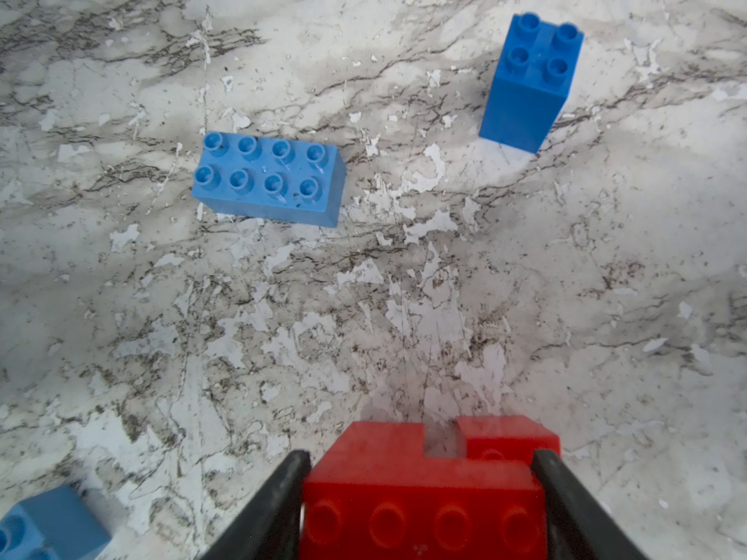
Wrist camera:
the red lego brick seen at (x=406, y=515) offset left or right of the gripper (cm; count right as positive)	-0.2
sensor-to-red lego brick seen at (x=406, y=515) distance (cm)	7.1
